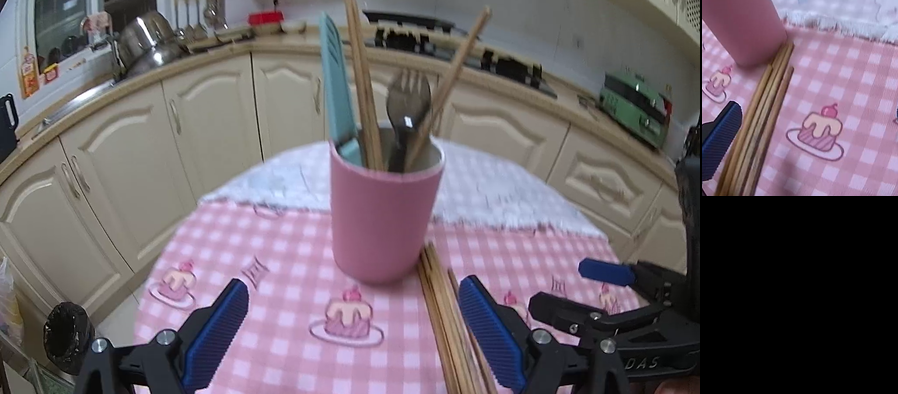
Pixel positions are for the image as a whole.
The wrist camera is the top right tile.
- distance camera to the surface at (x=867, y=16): 21 cm
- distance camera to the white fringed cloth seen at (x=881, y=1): 21 cm
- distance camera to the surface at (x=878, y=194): 13 cm
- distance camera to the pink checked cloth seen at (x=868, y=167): 15 cm
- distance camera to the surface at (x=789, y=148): 17 cm
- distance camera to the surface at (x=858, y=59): 19 cm
